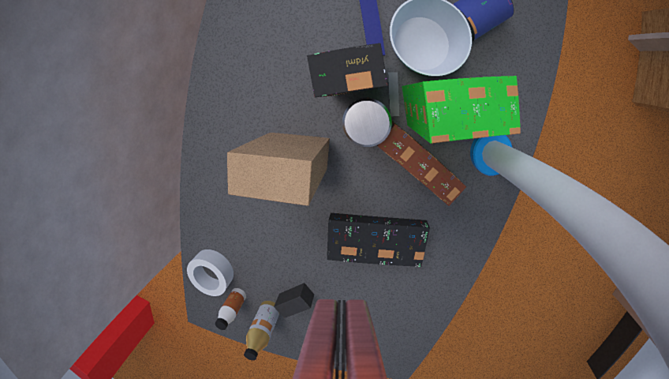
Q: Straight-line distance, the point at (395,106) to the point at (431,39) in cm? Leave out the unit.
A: 14.5
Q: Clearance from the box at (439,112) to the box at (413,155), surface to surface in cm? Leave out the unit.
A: 1.1
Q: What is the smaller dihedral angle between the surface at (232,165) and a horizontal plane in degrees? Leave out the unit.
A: 0
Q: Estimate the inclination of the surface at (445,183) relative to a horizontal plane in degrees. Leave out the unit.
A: 0
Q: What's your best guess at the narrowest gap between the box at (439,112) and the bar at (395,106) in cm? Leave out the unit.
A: 0.7
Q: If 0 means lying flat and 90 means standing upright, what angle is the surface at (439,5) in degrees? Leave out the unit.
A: 83
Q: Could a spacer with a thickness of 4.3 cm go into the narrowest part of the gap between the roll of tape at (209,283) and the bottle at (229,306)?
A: no
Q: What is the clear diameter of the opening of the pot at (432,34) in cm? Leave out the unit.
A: 12.7
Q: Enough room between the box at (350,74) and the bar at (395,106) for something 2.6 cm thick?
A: no
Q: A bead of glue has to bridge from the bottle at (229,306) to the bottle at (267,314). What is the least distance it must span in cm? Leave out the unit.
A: 4.4
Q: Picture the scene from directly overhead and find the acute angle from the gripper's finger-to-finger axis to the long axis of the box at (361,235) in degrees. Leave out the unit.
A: 3
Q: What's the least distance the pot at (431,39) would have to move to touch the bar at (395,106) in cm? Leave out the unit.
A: 2.0
